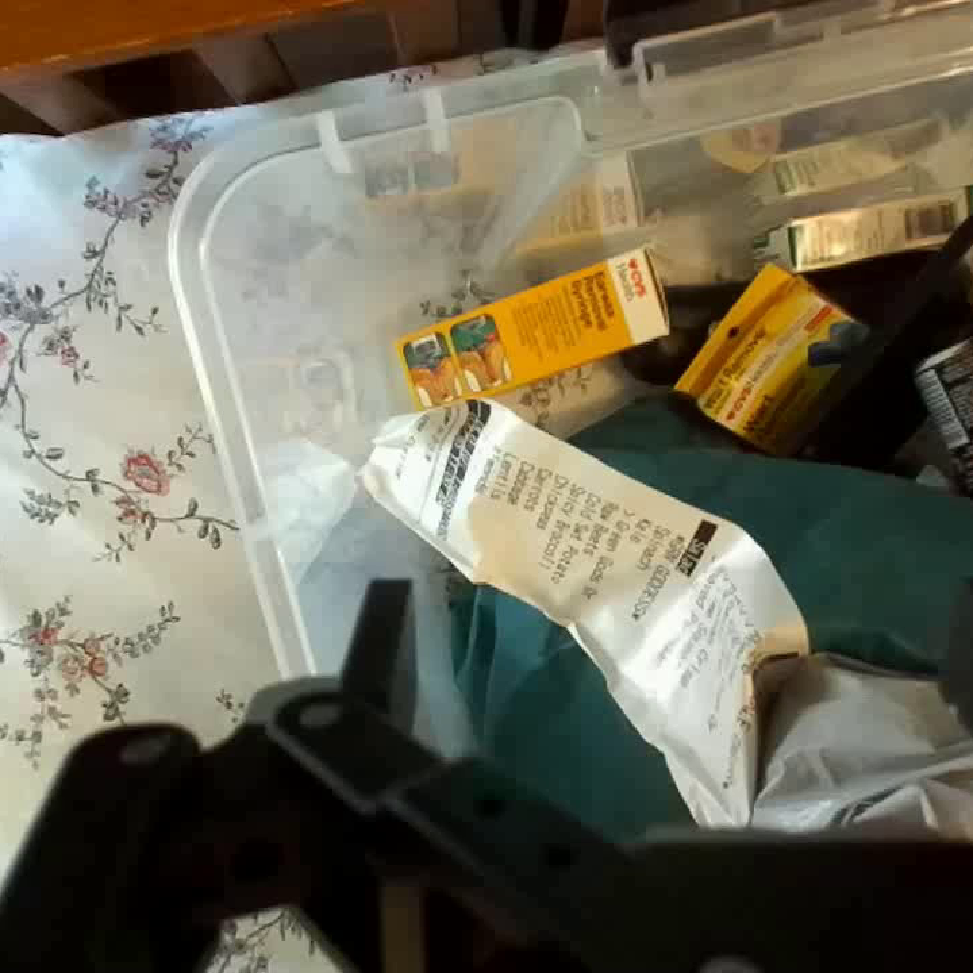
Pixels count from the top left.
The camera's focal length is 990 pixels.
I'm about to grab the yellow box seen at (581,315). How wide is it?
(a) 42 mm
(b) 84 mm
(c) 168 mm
a
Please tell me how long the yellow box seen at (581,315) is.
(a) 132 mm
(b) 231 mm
a
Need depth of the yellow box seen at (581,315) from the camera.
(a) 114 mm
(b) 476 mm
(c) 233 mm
b
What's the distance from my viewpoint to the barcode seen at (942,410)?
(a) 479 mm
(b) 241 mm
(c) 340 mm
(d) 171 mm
a
